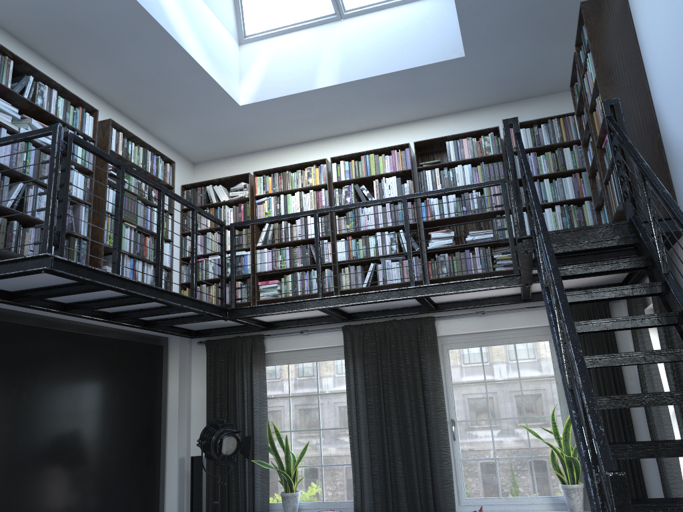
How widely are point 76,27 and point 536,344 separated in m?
4.83

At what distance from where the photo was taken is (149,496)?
221 inches

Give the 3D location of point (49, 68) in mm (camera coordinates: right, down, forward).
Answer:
(-2466, -1383, 4984)

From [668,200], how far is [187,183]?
5.39 meters

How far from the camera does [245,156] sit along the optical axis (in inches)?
274

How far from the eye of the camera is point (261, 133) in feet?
21.3

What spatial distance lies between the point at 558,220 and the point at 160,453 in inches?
176

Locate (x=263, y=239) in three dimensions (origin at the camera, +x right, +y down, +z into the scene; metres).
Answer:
(-0.84, 0.07, 6.30)

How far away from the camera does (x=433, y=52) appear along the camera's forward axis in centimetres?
541

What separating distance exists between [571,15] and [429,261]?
251 cm

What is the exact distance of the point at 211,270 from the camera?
20.9 ft

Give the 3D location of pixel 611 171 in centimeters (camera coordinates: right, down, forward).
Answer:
(183, -42, 402)

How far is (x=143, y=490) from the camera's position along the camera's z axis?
5.54 m

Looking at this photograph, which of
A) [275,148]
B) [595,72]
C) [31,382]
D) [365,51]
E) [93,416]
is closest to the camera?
[595,72]

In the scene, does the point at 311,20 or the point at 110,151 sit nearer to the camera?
the point at 110,151

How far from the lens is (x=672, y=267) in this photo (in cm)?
389

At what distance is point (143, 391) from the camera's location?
5767mm

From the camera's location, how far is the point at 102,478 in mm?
5054

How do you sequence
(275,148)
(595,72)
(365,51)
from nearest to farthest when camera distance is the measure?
(595,72) < (365,51) < (275,148)

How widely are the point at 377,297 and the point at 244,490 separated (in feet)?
8.02

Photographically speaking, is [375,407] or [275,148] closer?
[375,407]

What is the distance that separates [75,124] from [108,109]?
933 mm

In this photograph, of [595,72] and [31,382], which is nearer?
[595,72]
